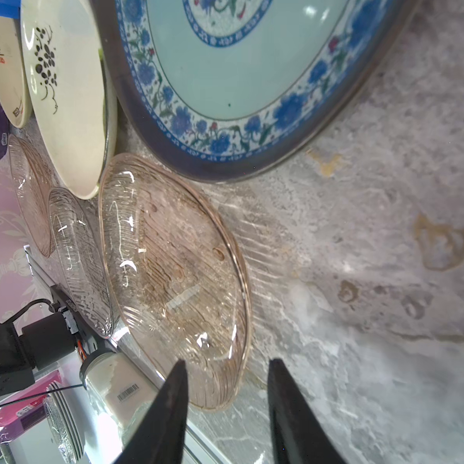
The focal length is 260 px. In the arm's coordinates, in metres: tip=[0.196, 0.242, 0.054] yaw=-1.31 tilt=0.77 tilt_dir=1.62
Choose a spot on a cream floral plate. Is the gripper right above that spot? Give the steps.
Cream floral plate: at (60, 41)
Going straight down, the gripper lands at: (285, 317)
Gap right in the image ≈ -0.207 m
Gap up in the image ≈ 0.143 m
Image right, in the arm's axes = (cos(yaw), sin(yaw)) = (cos(-1.31), sin(-1.31)) = (0.258, -0.966)
Image up, in the arm's axes = (-sin(yaw), cos(yaw)) = (0.966, 0.258)
Move = gap right × image right + gap up × image up = -0.207 × (0.258, -0.966) + 0.143 × (0.966, 0.258) = (0.085, 0.237) m
New position = tip + move = (0.196, 0.242) + (0.085, 0.237) = (0.281, 0.479) m
Distance to move = √(0.085² + 0.237²) = 0.252 m
Lined up (within 0.02 m)? 0.252 ≥ 0.02, so no
